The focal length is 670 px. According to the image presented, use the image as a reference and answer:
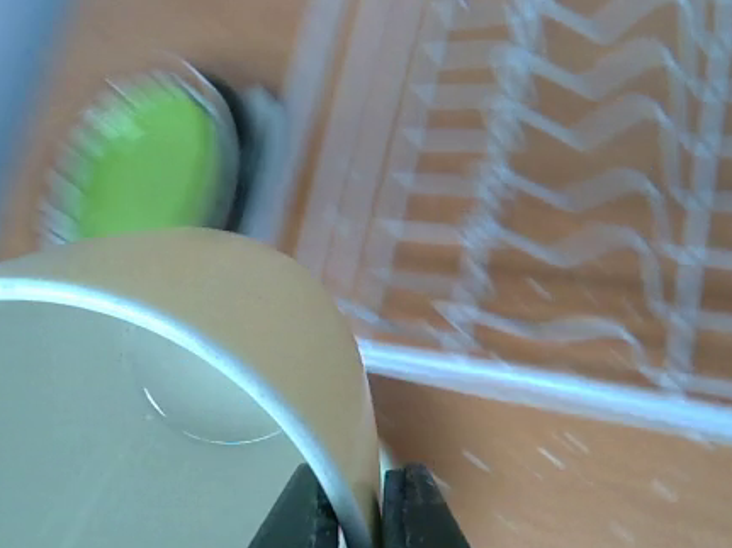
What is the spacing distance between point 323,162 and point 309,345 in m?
0.389

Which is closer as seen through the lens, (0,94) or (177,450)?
(177,450)

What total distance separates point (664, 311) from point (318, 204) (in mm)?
237

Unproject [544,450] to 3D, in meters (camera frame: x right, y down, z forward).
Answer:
(0.093, 0.092, 0.351)

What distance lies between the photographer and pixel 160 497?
14.8cm

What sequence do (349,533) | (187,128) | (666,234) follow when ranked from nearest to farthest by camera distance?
(349,533) → (666,234) → (187,128)

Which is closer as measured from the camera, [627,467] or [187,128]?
[627,467]

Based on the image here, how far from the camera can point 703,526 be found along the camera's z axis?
1.009 feet

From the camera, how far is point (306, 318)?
0.368ft

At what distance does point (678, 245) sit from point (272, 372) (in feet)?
1.043

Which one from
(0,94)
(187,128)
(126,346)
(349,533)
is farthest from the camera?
(0,94)

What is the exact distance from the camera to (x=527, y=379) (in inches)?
14.39

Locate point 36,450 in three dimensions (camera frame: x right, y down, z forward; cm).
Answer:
(-6.5, 3.5, 13.0)

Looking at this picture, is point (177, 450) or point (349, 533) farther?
point (177, 450)

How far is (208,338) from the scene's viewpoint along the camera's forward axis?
0.077 m

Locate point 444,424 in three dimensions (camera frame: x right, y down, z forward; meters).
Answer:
(0.044, 0.086, 0.381)

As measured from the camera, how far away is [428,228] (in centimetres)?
42.1

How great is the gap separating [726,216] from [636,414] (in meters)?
0.111

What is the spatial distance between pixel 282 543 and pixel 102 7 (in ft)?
2.441

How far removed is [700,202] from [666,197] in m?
0.017

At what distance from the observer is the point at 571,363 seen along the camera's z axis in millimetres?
356

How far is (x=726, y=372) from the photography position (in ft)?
1.050

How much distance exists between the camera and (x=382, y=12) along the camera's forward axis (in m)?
0.491
